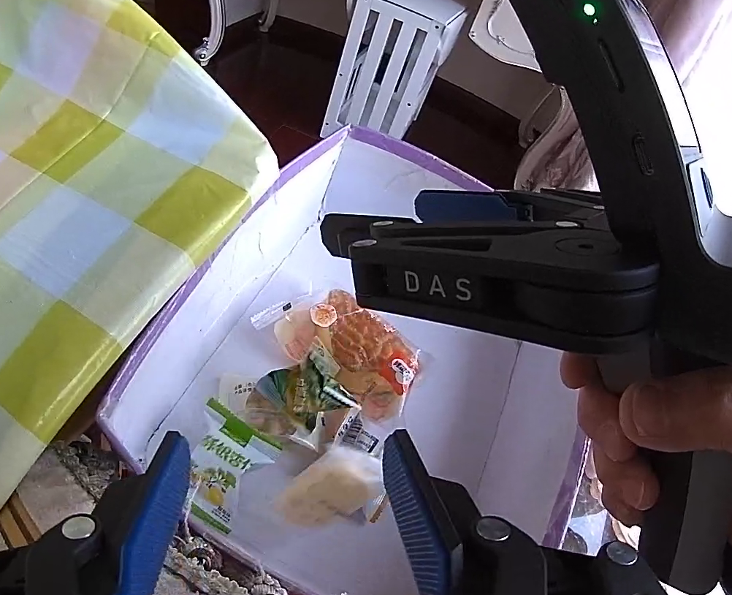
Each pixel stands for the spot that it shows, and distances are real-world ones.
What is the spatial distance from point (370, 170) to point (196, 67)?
17.5cm

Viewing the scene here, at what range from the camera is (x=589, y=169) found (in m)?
1.029

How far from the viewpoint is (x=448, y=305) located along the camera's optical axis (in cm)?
11.1

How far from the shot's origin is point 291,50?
5.210 ft

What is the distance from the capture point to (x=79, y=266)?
18.1cm

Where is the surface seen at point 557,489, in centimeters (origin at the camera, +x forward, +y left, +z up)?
(24.0, -12.1, -11.2)

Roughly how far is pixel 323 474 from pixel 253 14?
5.966 feet

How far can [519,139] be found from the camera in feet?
5.309

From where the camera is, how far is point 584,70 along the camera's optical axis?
83mm

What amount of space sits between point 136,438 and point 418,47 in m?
1.046

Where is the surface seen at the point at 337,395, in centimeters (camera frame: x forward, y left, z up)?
(30.5, 1.9, -6.7)

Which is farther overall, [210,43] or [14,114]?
[210,43]

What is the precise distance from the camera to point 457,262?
4.13 inches

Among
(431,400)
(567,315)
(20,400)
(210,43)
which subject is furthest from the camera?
(210,43)

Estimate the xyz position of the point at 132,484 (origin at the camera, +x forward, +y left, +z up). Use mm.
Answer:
(83, 50, -41)

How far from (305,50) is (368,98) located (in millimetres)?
716

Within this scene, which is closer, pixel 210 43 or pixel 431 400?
pixel 431 400

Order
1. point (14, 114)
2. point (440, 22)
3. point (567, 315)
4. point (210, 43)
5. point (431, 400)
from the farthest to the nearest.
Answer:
point (210, 43) → point (440, 22) → point (431, 400) → point (14, 114) → point (567, 315)

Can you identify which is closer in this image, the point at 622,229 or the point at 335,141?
the point at 622,229

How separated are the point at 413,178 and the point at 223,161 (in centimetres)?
17.8

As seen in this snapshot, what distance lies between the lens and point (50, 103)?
0.222 metres

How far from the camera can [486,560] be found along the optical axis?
0.070 m

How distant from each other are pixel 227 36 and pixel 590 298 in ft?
5.809
